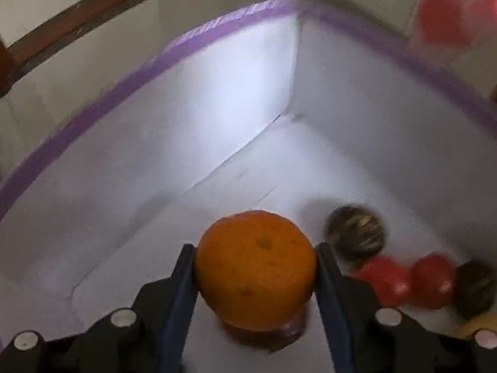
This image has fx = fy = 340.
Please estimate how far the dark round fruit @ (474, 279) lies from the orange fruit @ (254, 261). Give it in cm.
about 19.5cm
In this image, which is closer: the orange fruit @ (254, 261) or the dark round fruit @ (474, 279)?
the orange fruit
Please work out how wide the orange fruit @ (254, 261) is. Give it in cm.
about 3.8cm
